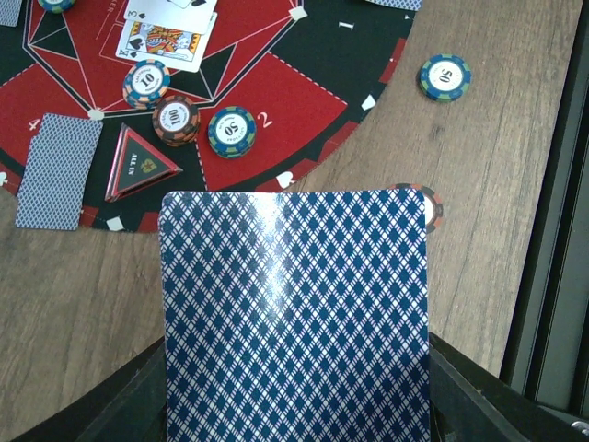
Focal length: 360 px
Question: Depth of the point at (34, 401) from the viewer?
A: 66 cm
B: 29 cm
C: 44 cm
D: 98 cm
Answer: B

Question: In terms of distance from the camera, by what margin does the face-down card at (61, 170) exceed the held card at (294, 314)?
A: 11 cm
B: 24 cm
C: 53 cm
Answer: B

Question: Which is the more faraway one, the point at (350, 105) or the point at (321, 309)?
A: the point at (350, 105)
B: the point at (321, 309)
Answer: A

